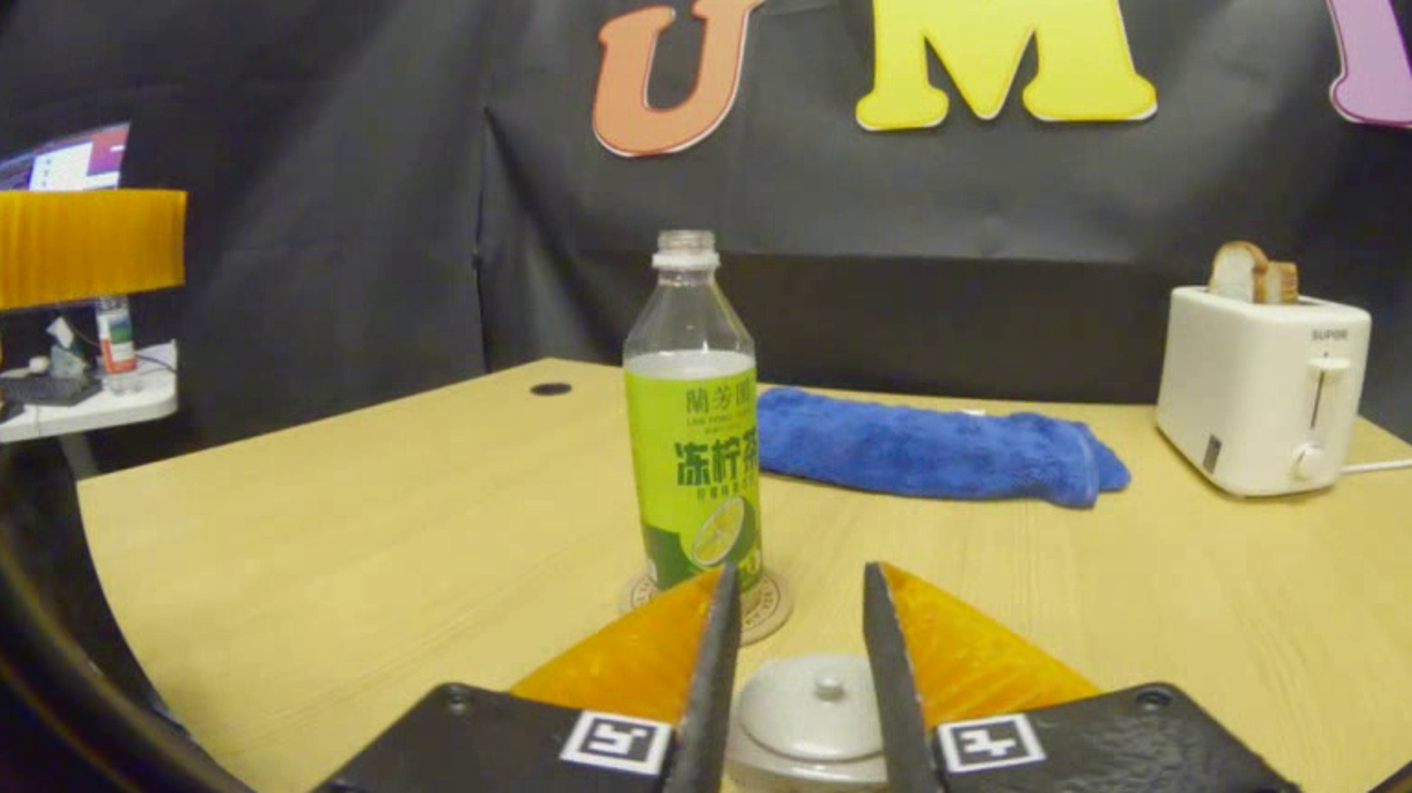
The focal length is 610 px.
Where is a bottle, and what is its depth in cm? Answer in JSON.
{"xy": [685, 346], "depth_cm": 23.6}
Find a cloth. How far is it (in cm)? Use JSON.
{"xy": [882, 448], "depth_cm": 51.3}
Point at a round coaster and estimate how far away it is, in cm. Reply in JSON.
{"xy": [768, 600], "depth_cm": 30.5}
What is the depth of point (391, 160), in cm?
86.2
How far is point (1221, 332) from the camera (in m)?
0.401
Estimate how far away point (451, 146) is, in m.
0.950
